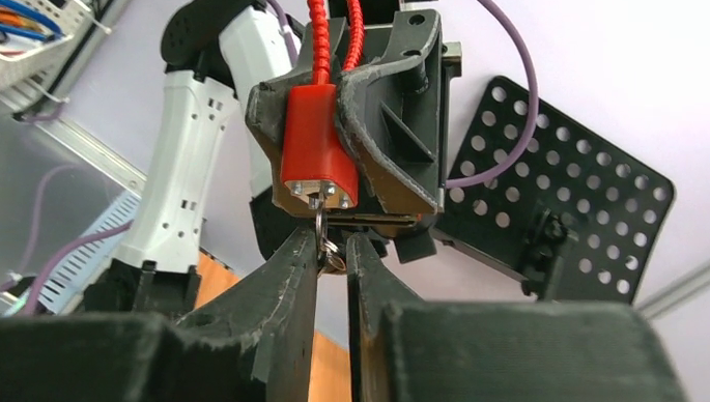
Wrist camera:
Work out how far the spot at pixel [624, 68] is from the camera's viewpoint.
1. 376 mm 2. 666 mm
2. 666 mm
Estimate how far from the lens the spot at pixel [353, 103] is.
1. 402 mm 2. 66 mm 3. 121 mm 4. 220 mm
3. 121 mm
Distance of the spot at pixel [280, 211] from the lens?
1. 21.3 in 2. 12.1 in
2. 12.1 in
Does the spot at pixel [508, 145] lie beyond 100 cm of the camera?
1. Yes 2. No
2. No
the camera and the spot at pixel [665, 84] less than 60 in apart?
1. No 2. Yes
2. Yes
